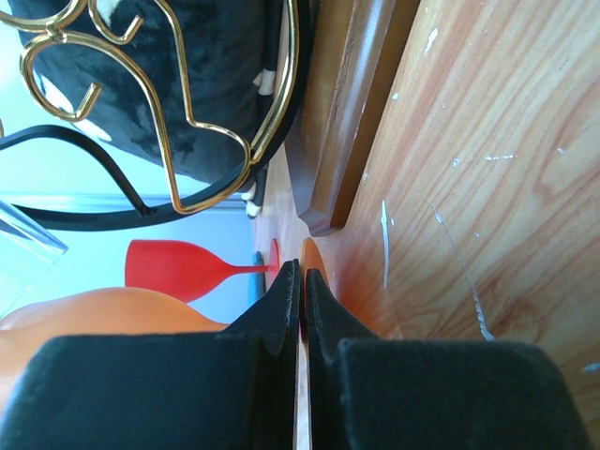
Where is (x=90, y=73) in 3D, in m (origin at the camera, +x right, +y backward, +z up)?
(-0.233, -0.391, 0.167)

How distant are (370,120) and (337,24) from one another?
41 millimetres

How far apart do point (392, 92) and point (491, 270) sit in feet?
0.252

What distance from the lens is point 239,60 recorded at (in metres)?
0.402

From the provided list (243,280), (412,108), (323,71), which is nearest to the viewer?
(412,108)

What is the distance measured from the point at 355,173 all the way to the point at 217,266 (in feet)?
1.018

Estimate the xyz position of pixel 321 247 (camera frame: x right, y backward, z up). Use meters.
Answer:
(0.010, -0.237, -0.012)

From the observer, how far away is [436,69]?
0.102 meters

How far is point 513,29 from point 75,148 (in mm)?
887

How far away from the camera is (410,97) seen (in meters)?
0.118

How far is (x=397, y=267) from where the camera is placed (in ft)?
0.429

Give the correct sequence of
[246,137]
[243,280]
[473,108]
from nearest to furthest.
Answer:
[473,108] → [246,137] → [243,280]

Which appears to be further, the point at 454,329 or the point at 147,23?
the point at 147,23

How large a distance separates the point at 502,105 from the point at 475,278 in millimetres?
40

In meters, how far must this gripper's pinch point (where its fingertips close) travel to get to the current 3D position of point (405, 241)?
0.045

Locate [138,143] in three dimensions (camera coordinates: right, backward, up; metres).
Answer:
(-0.215, -0.468, 0.109)

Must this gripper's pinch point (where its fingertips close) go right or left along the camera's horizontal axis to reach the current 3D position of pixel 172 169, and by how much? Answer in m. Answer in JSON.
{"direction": "left", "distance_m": 0.062}

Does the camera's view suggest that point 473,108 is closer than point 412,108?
Yes

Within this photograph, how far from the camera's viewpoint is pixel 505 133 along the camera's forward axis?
7.7 centimetres

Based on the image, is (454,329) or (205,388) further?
(454,329)

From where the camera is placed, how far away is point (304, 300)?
109mm

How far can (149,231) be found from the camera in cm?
87.3

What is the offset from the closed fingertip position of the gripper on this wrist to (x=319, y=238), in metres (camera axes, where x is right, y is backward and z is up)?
(0.010, -0.091, 0.012)

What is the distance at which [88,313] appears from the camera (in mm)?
166

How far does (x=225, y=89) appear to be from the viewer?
1.370 feet

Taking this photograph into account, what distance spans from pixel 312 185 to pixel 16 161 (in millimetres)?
868

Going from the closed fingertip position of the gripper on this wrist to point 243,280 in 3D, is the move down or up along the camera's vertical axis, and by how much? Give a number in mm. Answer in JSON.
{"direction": "down", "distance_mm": 99}
